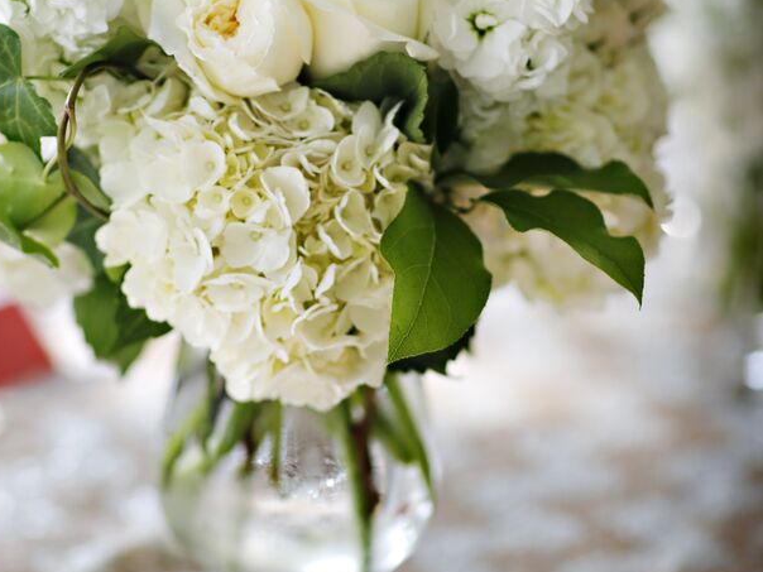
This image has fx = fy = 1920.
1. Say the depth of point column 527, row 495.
92.3 cm
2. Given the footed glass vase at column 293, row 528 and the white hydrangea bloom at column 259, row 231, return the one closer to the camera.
The white hydrangea bloom
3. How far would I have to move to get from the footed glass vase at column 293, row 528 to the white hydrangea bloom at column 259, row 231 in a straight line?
14.9 cm
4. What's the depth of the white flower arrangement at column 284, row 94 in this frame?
63.5 cm
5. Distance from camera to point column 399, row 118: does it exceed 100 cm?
No
